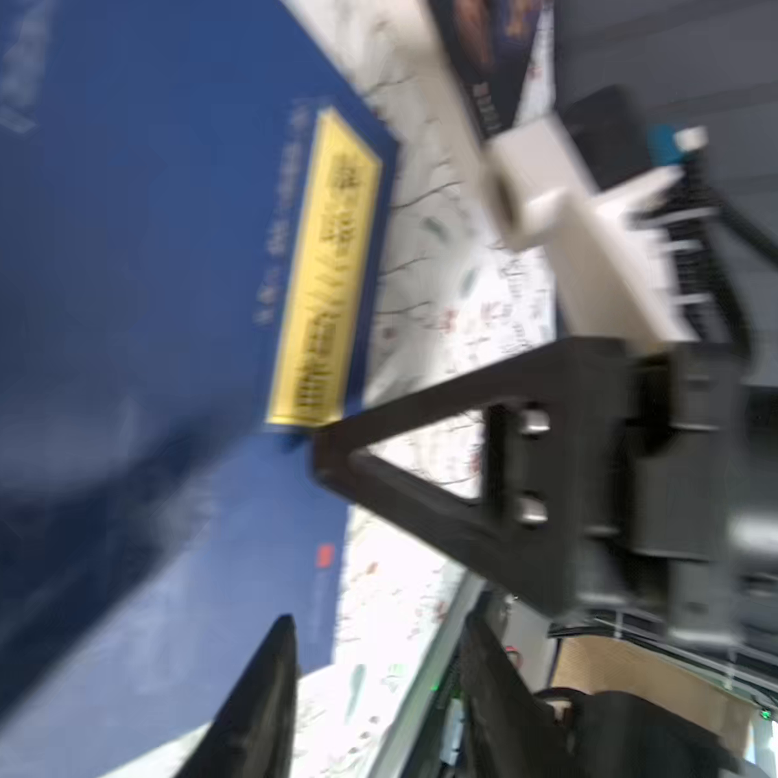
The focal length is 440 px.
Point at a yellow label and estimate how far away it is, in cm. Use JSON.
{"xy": [344, 168], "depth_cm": 15.5}
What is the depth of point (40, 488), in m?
0.086
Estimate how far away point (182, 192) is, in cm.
10.3
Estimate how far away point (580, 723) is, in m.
0.265
